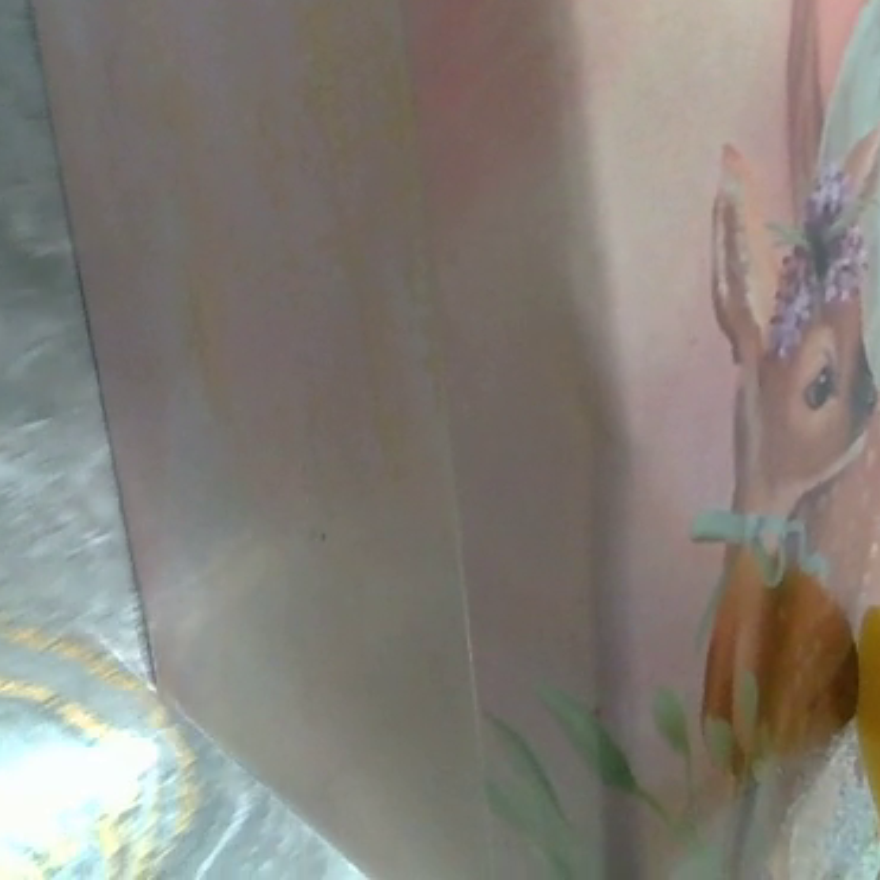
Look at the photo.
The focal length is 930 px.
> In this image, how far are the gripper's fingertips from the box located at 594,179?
5.6cm.
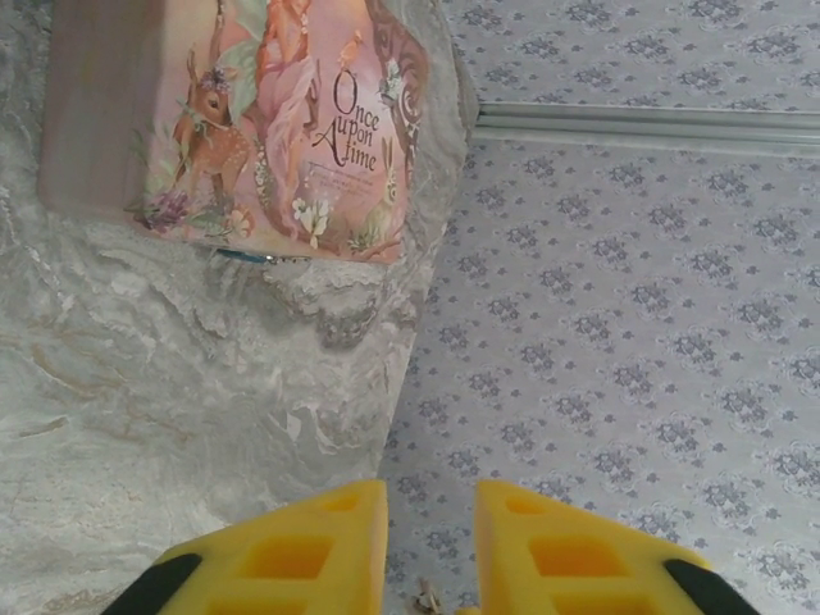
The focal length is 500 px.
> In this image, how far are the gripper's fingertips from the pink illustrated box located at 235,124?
22.3cm.
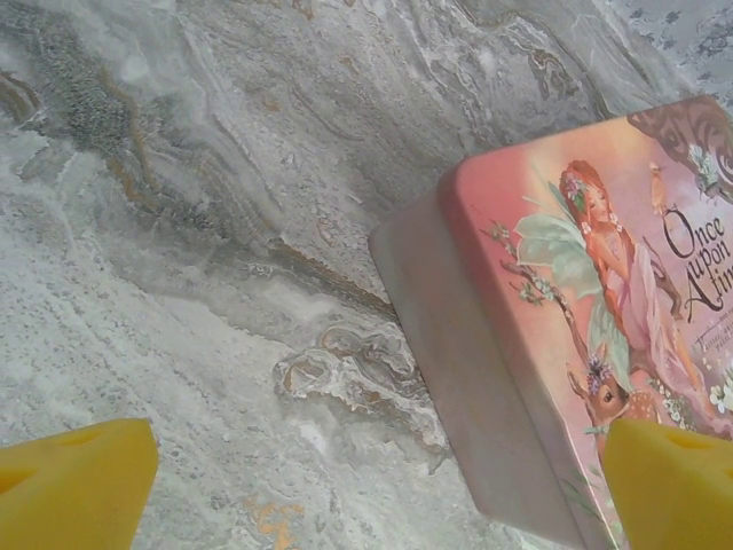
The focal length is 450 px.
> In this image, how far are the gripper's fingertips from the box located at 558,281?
12.5cm.
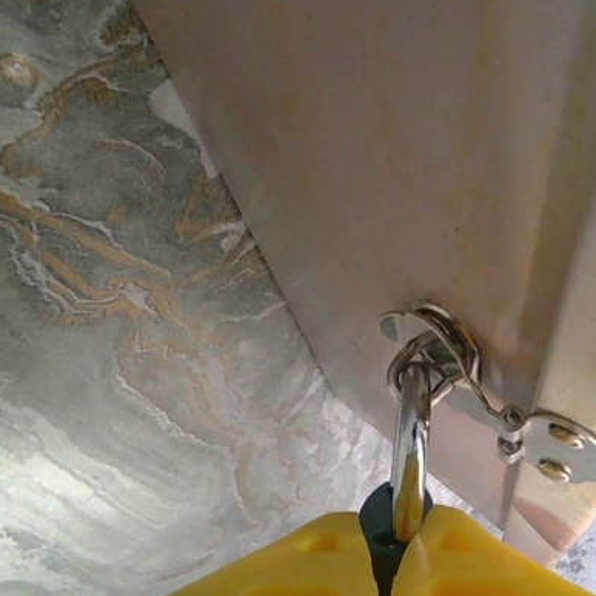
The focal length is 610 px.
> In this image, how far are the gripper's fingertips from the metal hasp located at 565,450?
3.2cm.
